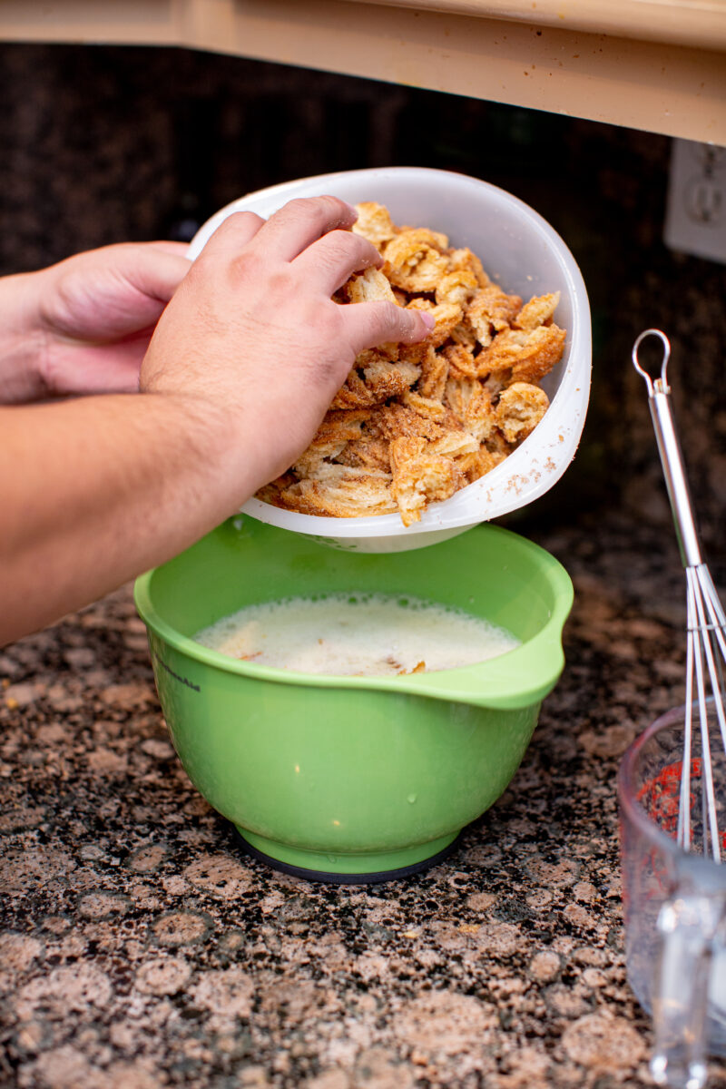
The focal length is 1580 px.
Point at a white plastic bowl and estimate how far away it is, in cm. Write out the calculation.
Pixel: (515, 271)
Edges: (443, 170), (475, 523)
Size in the image = sqrt((475 - 443)^2 + (523 - 170)^2) = 354 px
Real size ≈ 20.5 cm
Depth = focal length * real size / size in the image = 1580 * 20.5 / 354 = 91.5 cm
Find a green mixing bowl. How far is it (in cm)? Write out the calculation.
Pixel: (350, 730)
Edges: (161, 703), (553, 684)
Size in the image = sqrt((553 - 161)^2 + (703 - 684)^2) = 392 px
Real size ≈ 21.0 cm
Depth = focal length * real size / size in the image = 1580 * 21.0 / 392 = 84.6 cm
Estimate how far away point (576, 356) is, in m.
0.87
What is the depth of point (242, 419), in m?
0.77
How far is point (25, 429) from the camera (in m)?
0.72
